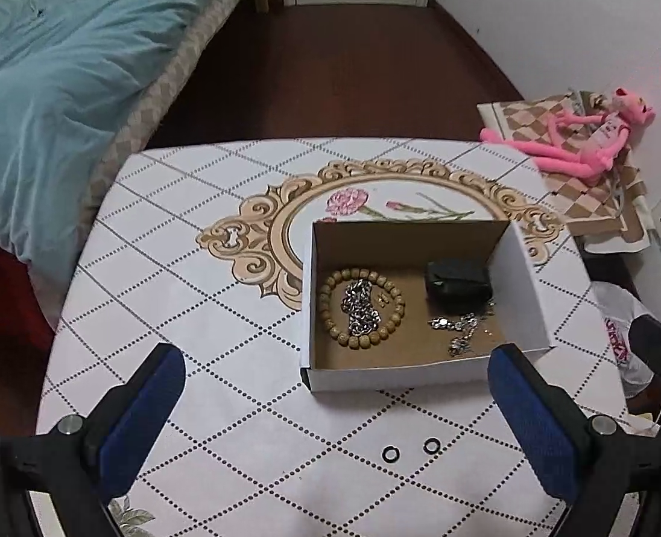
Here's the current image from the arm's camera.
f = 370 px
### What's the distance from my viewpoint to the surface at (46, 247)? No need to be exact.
The depth is 32 cm.

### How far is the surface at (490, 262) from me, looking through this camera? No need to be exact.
About 33 cm.

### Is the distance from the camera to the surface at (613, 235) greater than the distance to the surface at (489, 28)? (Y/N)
N.

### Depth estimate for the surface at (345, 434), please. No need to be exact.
Approximately 27 cm.

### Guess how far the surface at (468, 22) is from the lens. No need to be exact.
Its depth is about 149 cm.

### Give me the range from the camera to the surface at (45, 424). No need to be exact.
It's 25 cm away.

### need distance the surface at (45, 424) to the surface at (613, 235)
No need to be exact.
Approximately 102 cm.

